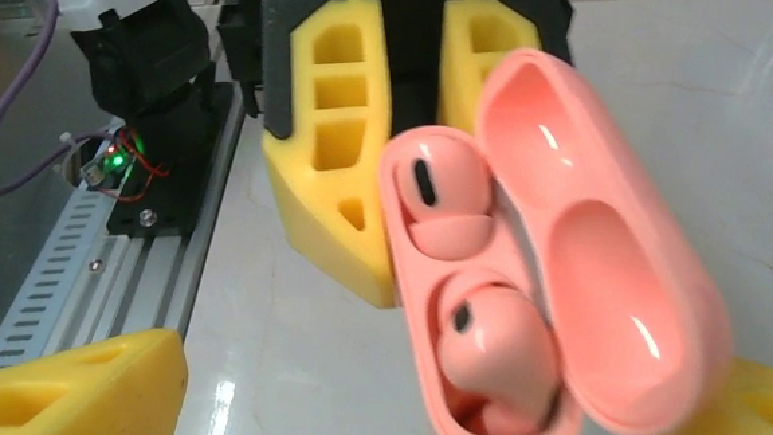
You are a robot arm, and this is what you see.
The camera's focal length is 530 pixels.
**Question:** How long would the earbud at pixel (495,345) be if I held it up to a ruler in inches?
**Answer:** 1 inch

**Question:** Give me the depth of the earbud at pixel (495,345). Use inches.
**Answer:** 3 inches

